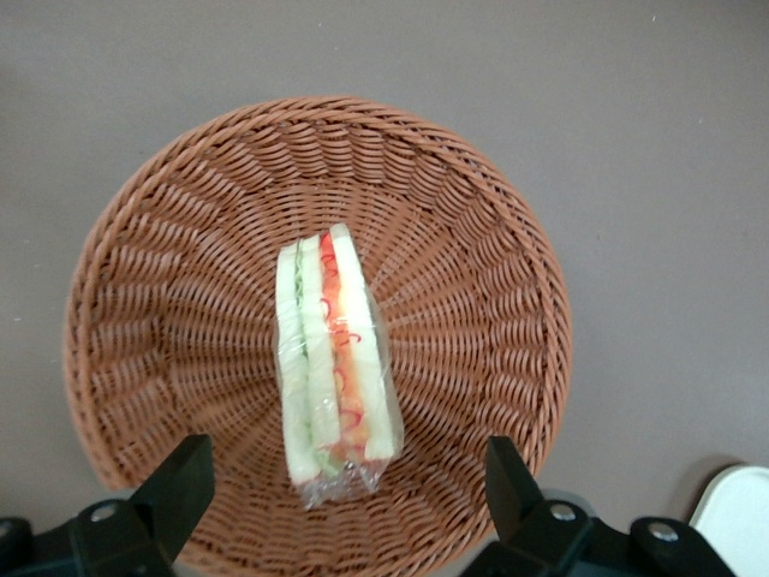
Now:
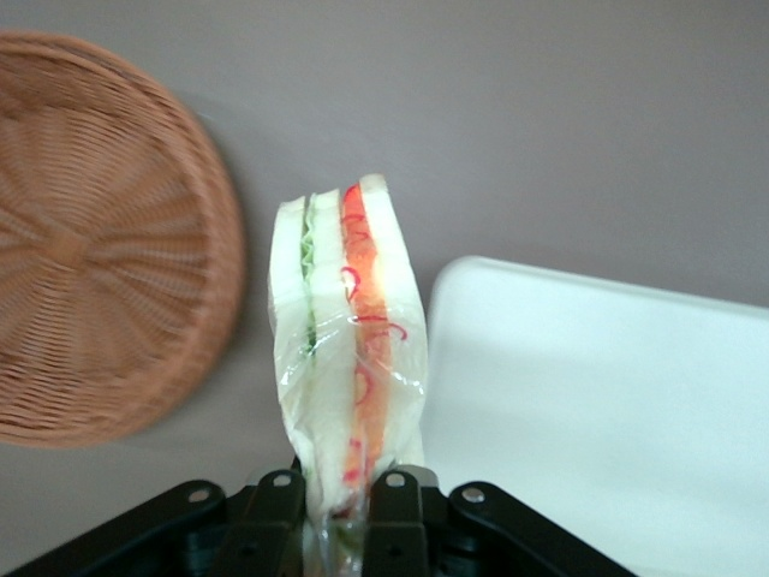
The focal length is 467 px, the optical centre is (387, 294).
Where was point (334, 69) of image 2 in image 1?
[663, 225]
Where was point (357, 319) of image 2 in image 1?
moved
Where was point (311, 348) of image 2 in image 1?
moved
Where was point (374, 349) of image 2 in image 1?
moved
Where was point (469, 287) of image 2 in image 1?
[738, 494]
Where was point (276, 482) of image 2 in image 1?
on the gripper
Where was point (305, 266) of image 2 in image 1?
moved
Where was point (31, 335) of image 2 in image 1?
[245, 429]
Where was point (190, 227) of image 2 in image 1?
[474, 357]
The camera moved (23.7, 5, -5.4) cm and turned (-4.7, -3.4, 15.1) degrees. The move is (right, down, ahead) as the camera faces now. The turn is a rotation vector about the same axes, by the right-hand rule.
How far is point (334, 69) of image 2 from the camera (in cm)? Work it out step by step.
Same point in image 1: (663, 225)
Lens distortion: small
With the camera's turn undone = (663, 225) rotated by (4.7, 3.4, -15.1) degrees = (674, 104)
Disparity in x = 674 - 334 = 340 px
Pixels from centre = 674 - 387 = 287 px
Depth = (focal length * move right - pixels from centre * move ahead) / disparity = (467 * 23.7 - 287 * (-5.4)) / 340 = (11067.9 - (-1549.8)) / 340 = 12617.7 / 340 = 37.1 cm
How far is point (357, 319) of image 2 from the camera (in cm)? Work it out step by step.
Same point in image 1: it moved, so can't triangulate
Estimated depth: about 15.5 cm
